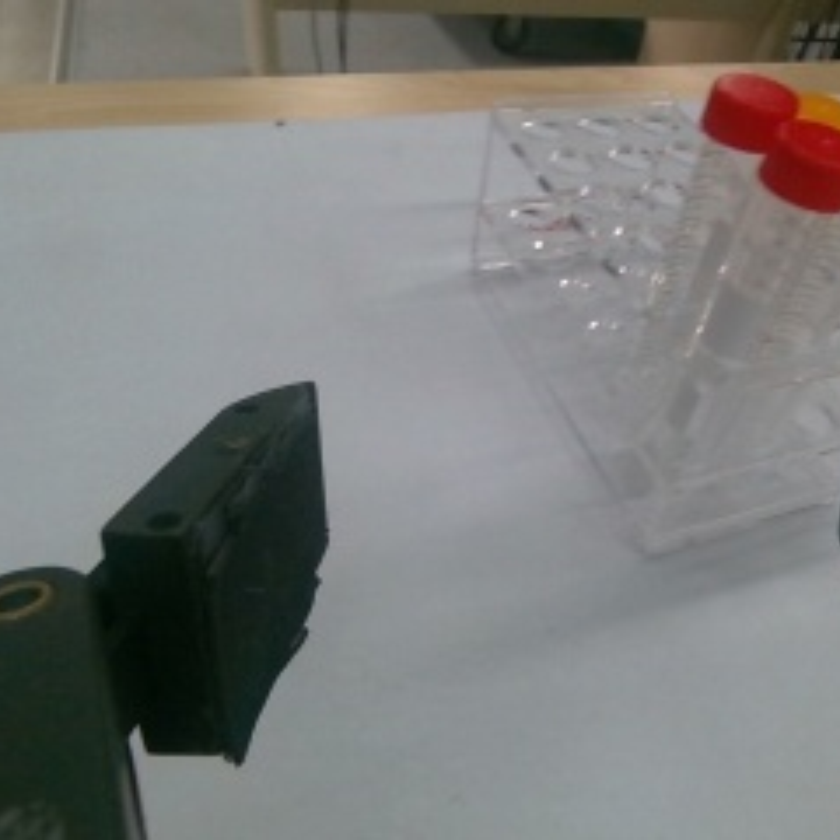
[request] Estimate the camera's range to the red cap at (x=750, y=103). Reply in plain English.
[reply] The camera sees the red cap at (x=750, y=103) at a depth of 0.17 m.
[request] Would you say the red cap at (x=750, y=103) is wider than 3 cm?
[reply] Nope.
